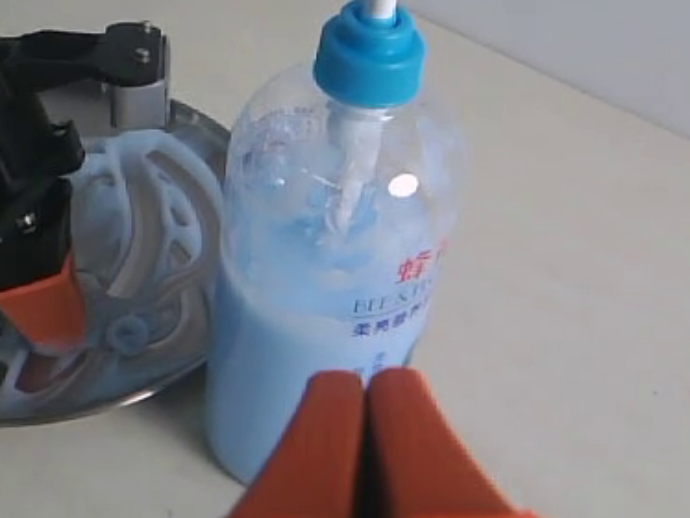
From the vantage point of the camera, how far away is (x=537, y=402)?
18.58 inches

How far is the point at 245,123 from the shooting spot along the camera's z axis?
32.5 cm

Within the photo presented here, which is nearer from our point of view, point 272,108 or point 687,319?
point 272,108

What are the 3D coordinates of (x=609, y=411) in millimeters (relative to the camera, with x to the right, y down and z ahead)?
(136, 78, 476)

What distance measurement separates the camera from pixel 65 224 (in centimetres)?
38.3

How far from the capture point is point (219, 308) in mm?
370

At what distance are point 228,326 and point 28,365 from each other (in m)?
0.133

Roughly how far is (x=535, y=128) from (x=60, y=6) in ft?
1.168

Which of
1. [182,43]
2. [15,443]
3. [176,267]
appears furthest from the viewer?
[182,43]

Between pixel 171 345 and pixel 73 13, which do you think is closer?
pixel 171 345

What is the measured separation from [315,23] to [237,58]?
0.085 metres

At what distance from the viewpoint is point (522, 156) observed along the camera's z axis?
620mm

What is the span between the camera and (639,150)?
64.7 centimetres

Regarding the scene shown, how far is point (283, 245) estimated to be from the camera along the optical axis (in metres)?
0.315

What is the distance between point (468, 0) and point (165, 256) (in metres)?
0.345

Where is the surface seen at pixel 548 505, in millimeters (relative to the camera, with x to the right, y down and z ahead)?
(94, 113, 431)

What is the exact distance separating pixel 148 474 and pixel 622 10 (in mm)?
456

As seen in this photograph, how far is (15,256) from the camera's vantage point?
1.205 feet

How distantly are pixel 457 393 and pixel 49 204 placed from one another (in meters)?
0.220

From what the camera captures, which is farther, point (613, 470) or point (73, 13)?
point (73, 13)

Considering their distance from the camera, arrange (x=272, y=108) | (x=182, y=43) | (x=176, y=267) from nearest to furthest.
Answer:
(x=272, y=108) → (x=176, y=267) → (x=182, y=43)

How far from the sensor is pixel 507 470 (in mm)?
440

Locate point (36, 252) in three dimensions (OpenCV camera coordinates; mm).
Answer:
(-125, -3, 371)
